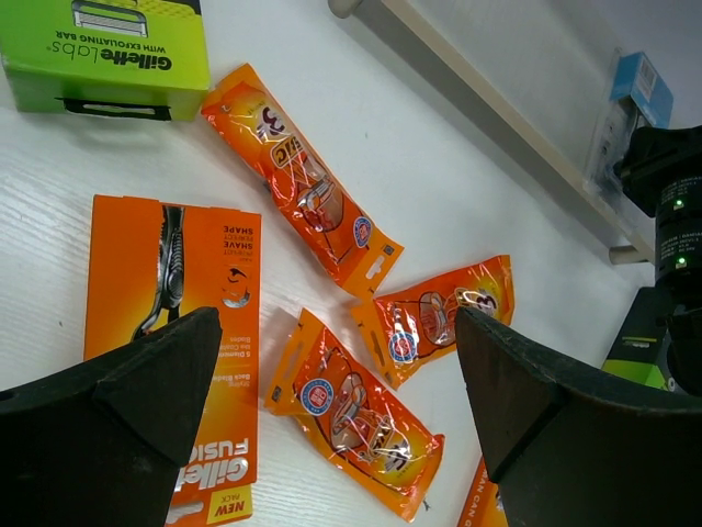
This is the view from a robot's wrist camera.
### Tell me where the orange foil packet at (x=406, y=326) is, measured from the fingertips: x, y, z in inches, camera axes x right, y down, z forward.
1.9, 1.2, 8.0

